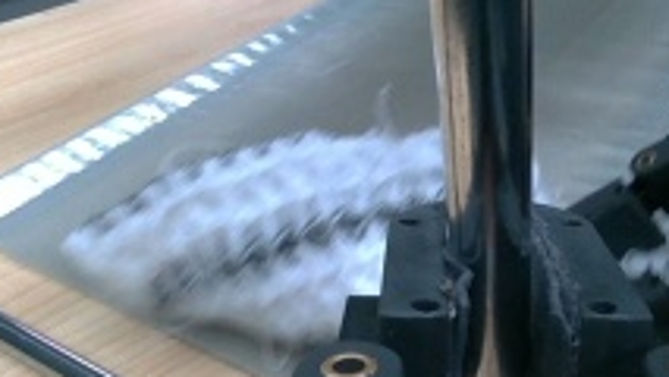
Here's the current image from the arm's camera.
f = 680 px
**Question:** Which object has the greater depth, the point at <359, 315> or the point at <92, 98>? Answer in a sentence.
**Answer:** Of the point at <359, 315> and the point at <92, 98>, the one sitting further away is the point at <92, 98>.

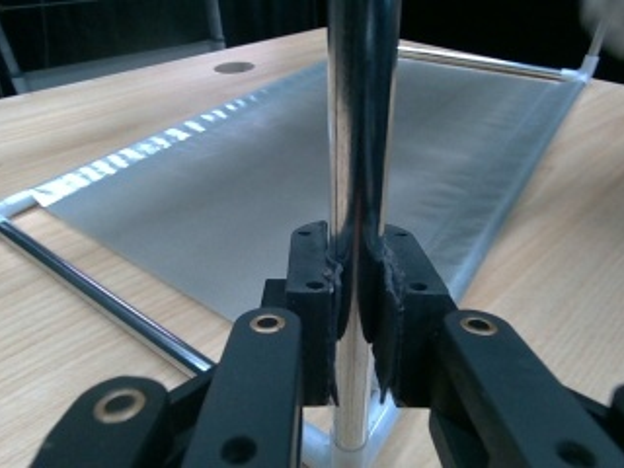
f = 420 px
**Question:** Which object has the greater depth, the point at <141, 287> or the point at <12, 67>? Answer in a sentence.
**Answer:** Of the point at <141, 287> and the point at <12, 67>, the one sitting further away is the point at <12, 67>.

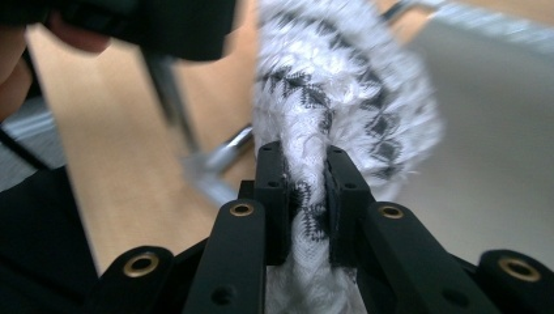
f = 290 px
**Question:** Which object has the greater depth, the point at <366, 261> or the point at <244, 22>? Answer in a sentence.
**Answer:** Of the point at <366, 261> and the point at <244, 22>, the one sitting further away is the point at <244, 22>.

